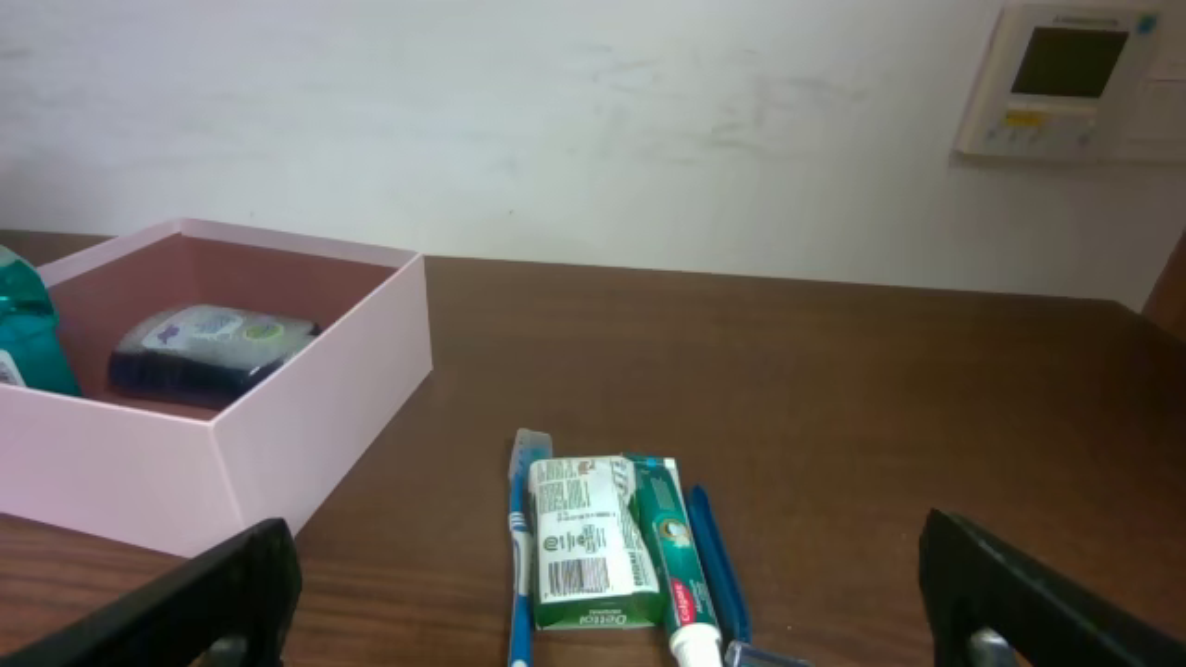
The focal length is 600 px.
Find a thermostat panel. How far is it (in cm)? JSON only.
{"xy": [1073, 75], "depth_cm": 52.5}
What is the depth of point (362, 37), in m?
0.53
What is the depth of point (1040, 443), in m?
0.41
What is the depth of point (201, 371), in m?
0.36
